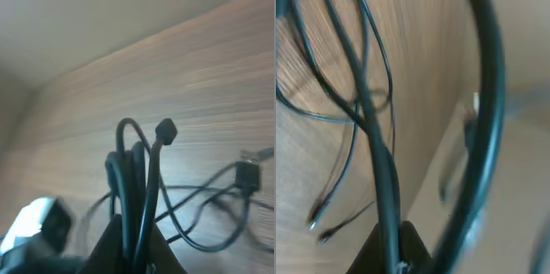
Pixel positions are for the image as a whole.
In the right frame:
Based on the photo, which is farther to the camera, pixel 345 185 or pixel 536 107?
pixel 536 107

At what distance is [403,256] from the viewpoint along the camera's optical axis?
6.9 cm

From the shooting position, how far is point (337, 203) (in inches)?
12.72

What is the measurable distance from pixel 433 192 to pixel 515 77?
378 mm

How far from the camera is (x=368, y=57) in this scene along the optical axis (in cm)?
27.0

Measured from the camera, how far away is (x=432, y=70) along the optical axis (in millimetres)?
499

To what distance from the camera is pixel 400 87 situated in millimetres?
380

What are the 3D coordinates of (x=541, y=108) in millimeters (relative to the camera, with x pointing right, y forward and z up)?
(342, 756, 77)

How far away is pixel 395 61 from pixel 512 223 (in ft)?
1.958

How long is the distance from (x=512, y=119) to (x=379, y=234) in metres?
0.847

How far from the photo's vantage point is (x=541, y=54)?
0.594m

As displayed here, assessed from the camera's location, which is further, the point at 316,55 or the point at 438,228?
the point at 438,228

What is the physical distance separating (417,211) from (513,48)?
48.5cm

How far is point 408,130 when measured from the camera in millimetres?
485

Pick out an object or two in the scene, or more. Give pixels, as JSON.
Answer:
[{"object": "black cable", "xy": [384, 179]}]

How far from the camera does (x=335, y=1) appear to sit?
7.88 inches

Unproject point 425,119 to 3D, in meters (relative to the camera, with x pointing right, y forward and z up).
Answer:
(0.023, 0.569, 0.036)

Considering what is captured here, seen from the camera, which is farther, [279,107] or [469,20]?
[469,20]
